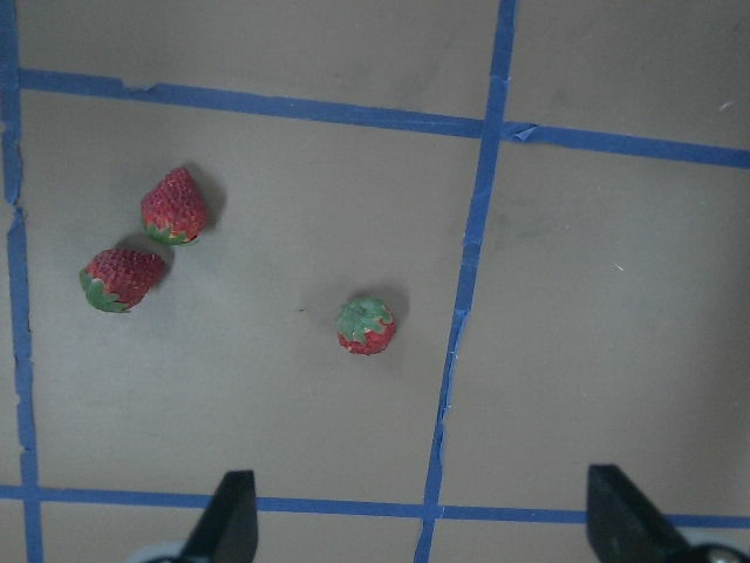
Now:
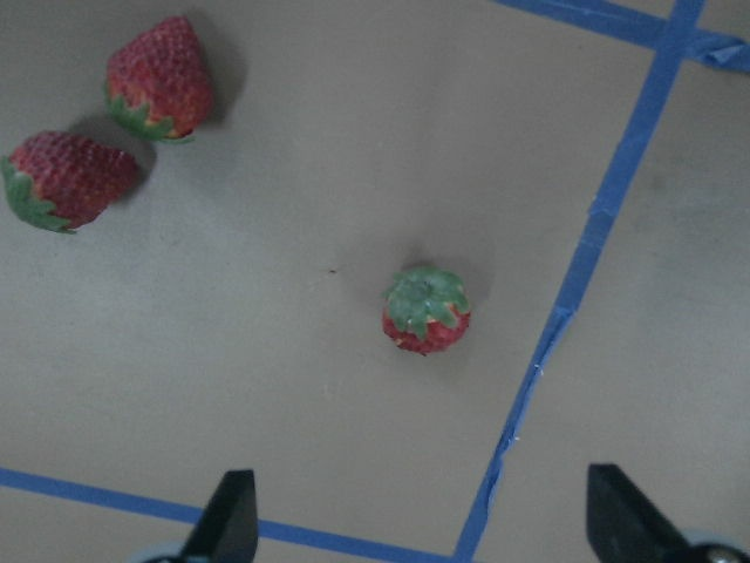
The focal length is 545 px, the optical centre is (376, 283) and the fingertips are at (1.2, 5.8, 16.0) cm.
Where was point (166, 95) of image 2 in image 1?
[181, 218]
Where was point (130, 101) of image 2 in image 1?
[159, 226]
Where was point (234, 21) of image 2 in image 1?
[214, 164]
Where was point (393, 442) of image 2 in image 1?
[363, 423]
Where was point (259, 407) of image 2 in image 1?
[265, 413]
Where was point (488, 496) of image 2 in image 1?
[438, 453]
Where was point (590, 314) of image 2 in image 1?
[479, 311]
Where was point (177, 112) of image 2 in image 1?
[187, 227]
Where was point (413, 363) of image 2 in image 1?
[366, 364]
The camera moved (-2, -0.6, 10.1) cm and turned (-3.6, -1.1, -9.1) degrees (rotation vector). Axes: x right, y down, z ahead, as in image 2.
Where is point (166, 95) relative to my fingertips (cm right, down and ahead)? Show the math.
Match in image 1: (181, 218)
Lens distortion: small
Without the rotation = (181, 218) rotated by (3.6, 1.1, 9.1) degrees = (206, 154)
Parallax in y = 154 - 95 = 59 px
Pixels from centre = 154 - 283 = -129 px
Depth = (focal length * move down - pixels from centre * move ahead) / parallax = (545 * (-0.6) - (-129) * 10.1) / 59 = (-327 - (-1302.9)) / 59 = 975.9 / 59 = 16.5 cm
Right of the camera = (x - centre x) * depth / focal length = (166 - 376) * 16.5 / 545 = -6.4 cm
Down from the camera = (y - centre y) * depth / focal length = (95 - 283) * 16.5 / 545 = -5.7 cm
Offset = (right, down, depth) - fingertips = (-6.4, -5.7, 16.5) - (1.2, 5.8, 16.0) = (-7.6, -11.5, 0.5) cm
Between the fingers? no
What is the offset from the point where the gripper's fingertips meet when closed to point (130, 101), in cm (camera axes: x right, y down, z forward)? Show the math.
Match in image 1: (159, 226)
Lens distortion: small
Without the rotation = (159, 226) rotated by (3.6, 1.1, 9.1) degrees = (183, 159)
Parallax in y = 159 - 101 = 58 px
Pixels from centre = 159 - 283 = -124 px
Depth = (focal length * move down - pixels from centre * move ahead) / parallax = (545 * (-0.6) - (-124) * 10.1) / 58 = (-327 - (-1252.4)) / 58 = 925.4 / 58 = 16.0 cm
Right of the camera = (x - centre x) * depth / focal length = (130 - 376) * 16.0 / 545 = -7.2 cm
Down from the camera = (y - centre y) * depth / focal length = (101 - 283) * 16.0 / 545 = -5.3 cm
Offset = (right, down, depth) - fingertips = (-7.2, -5.3, 16.0) - (1.2, 5.8, 16.0) = (-8.4, -11.1, 0.0) cm
Between the fingers? no
